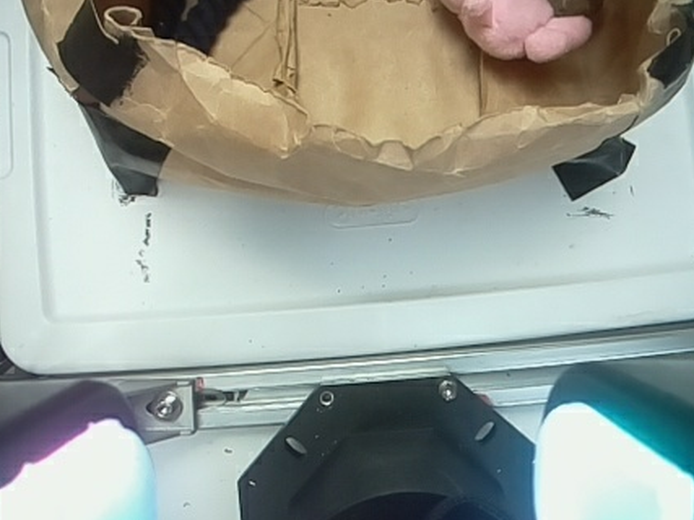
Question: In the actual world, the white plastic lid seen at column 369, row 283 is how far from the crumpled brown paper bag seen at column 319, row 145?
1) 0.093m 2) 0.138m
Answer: 2) 0.138m

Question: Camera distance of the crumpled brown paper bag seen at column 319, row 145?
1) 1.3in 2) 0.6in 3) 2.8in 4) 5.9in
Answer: 4) 5.9in

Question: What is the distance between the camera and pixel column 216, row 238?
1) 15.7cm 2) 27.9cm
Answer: 2) 27.9cm

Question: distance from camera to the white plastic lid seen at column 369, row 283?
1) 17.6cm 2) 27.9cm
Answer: 2) 27.9cm

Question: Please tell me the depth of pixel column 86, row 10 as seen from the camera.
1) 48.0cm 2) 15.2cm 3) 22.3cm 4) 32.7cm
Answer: 2) 15.2cm

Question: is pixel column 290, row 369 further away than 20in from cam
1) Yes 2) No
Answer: 2) No

